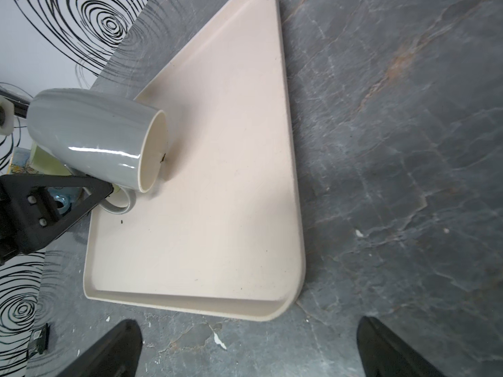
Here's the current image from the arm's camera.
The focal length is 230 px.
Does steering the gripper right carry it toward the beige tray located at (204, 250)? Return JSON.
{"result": false}
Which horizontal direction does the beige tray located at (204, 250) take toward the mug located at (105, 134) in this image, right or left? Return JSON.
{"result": "left"}
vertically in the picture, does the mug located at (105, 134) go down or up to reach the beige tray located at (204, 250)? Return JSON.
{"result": "down"}
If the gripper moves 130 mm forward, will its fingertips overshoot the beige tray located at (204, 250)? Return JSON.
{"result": true}
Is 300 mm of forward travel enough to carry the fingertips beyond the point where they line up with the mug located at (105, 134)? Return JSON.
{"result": true}
